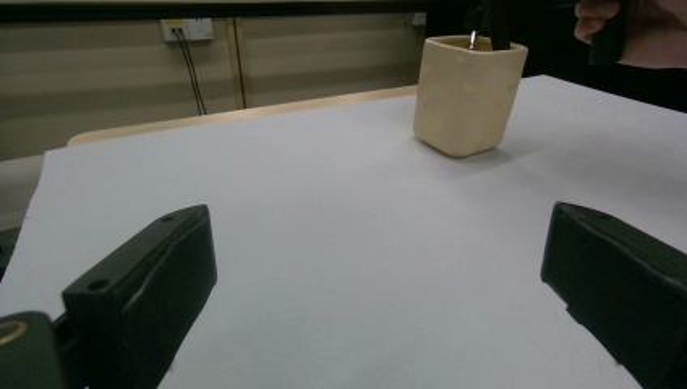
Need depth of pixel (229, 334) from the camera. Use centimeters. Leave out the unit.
18.6

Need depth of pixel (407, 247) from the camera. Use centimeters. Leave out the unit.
25.1

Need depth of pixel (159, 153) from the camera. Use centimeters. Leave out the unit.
35.7

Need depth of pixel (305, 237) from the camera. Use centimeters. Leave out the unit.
25.6

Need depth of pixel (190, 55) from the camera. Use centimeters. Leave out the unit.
131.7

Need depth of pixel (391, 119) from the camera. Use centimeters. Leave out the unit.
45.6

